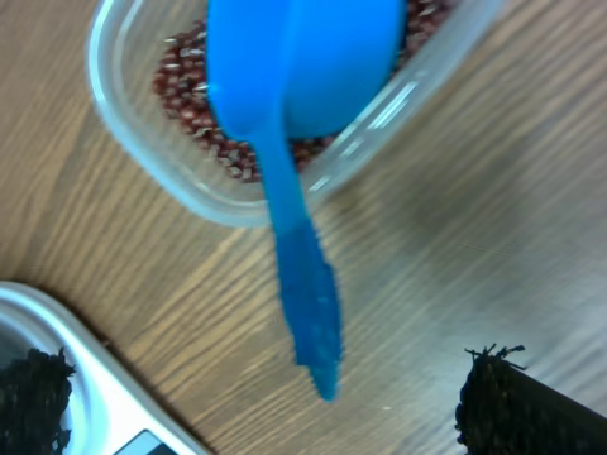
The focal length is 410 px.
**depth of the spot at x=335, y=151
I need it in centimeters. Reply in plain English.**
It's about 15.6 cm away.

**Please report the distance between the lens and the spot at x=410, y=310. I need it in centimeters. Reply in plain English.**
I'd say 23.7 cm.

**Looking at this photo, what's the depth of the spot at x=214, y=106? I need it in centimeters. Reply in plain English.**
Around 17.3 cm.

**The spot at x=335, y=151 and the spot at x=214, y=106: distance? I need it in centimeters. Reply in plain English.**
About 5.8 cm.

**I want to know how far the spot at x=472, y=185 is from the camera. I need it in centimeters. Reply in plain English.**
21.7 cm or so.

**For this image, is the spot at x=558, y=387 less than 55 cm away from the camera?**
Yes.

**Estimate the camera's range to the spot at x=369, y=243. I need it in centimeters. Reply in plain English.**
23.3 cm from the camera.

